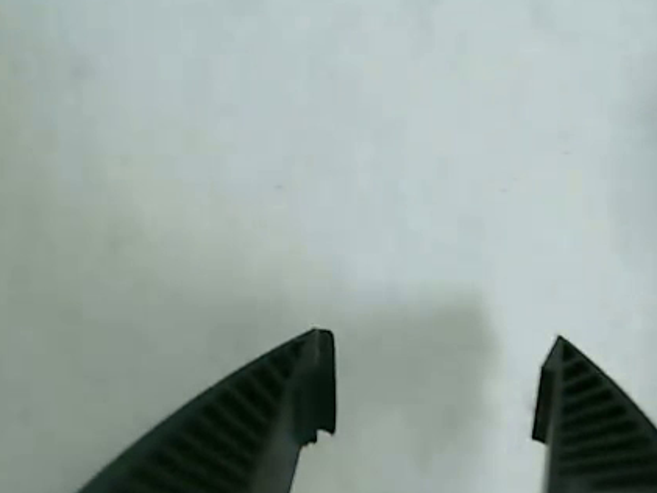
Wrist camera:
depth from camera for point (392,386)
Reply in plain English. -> Point (392,386) sits 0.147 metres from the camera.
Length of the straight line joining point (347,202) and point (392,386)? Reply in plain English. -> The straight-line distance between point (347,202) and point (392,386) is 0.040 metres.
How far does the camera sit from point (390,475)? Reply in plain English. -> Point (390,475) lies at roughly 0.145 metres from the camera.
